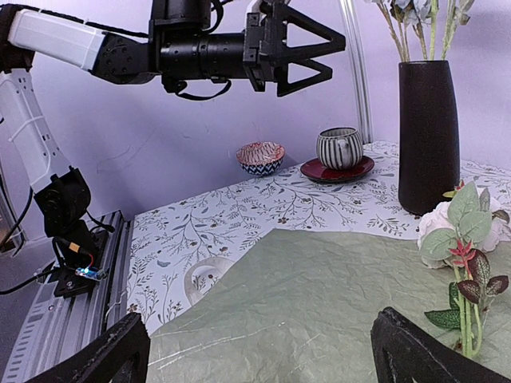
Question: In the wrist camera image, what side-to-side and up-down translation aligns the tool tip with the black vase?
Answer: Right 22.3 cm, up 3.8 cm.

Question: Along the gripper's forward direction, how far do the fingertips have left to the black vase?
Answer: 24.3 cm.

